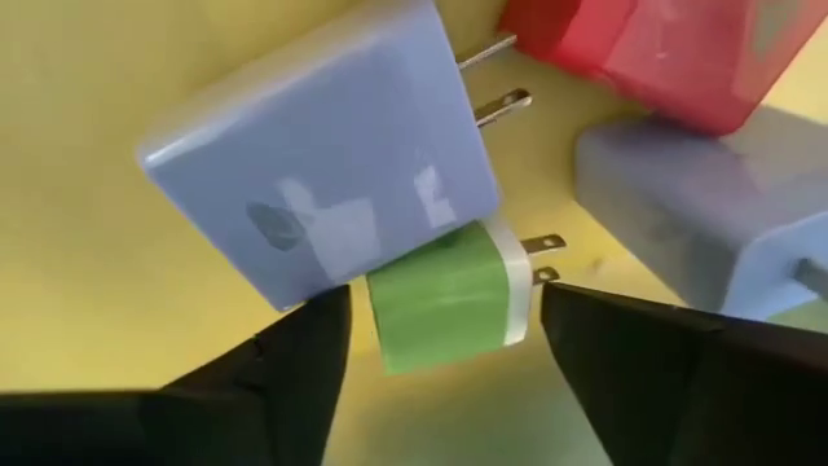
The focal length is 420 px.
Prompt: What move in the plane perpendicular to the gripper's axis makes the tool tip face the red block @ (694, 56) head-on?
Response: 1.7 inches right, then 2.3 inches up

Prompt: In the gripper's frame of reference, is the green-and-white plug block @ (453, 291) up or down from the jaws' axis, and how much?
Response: 0.4 inches up

